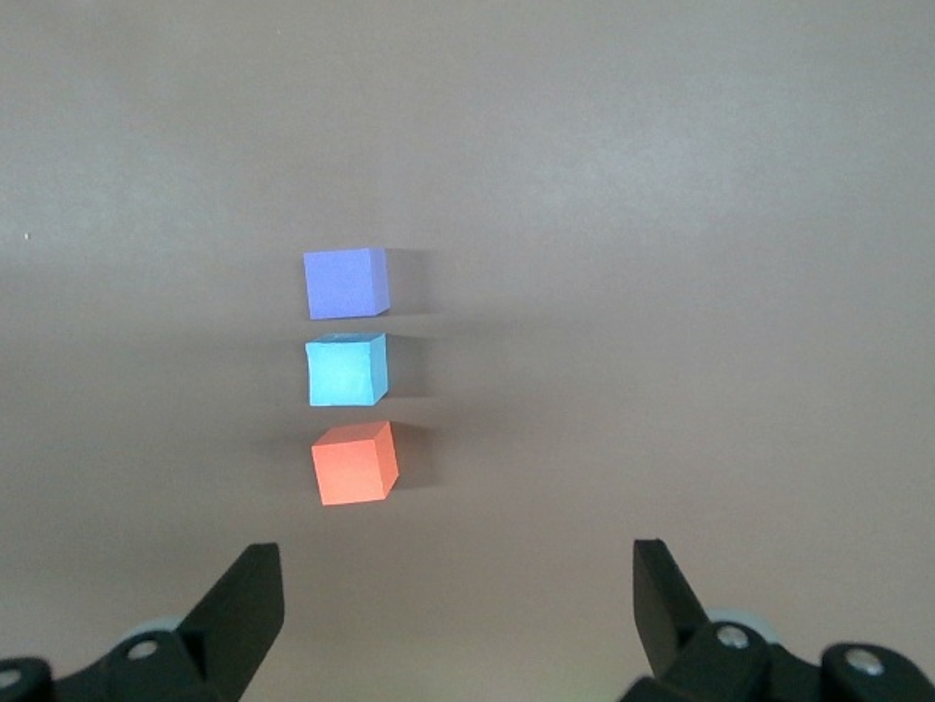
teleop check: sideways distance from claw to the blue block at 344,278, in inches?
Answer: Roughly 4.8 inches to the left.
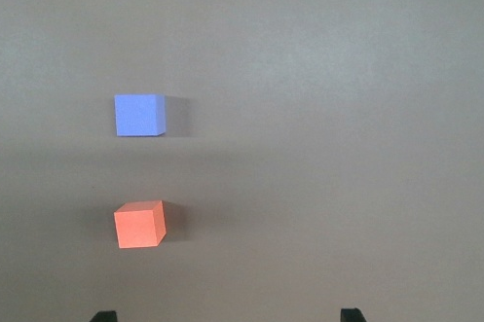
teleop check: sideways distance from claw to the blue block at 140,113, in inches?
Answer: Roughly 6.0 inches to the left.
